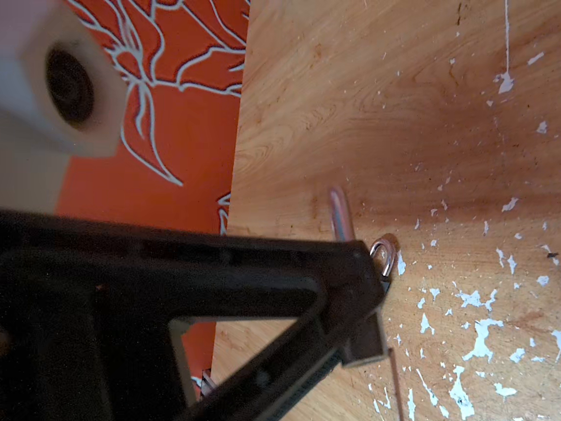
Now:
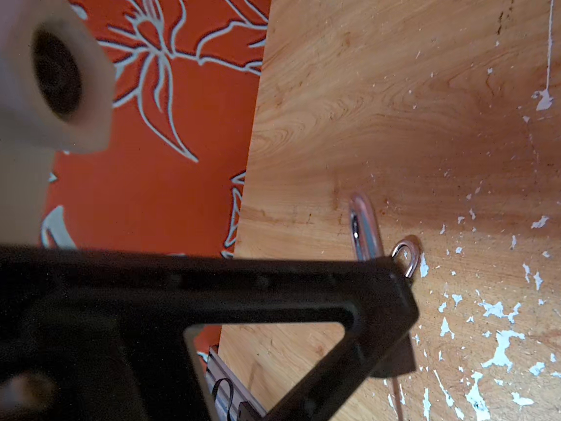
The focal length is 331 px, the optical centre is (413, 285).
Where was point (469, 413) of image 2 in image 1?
[454, 410]
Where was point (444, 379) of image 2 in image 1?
[427, 378]
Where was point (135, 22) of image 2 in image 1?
[114, 54]
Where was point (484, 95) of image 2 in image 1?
[448, 86]
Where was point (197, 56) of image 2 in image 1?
[177, 83]
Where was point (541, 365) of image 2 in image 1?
[521, 351]
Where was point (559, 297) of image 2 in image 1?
[534, 278]
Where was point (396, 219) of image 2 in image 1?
[372, 219]
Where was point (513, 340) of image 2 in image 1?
[491, 328]
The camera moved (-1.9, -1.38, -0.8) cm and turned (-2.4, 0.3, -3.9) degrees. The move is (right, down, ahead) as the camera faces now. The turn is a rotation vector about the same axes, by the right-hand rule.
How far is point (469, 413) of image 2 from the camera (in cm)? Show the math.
In image 1: (454, 410)
Lens distortion: small, but non-square pixels can throw off triangulation
Estimated depth ≈ 23.7 cm
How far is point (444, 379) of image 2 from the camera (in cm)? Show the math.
In image 1: (427, 378)
Lens distortion: small, but non-square pixels can throw off triangulation
Estimated depth ≈ 25.6 cm
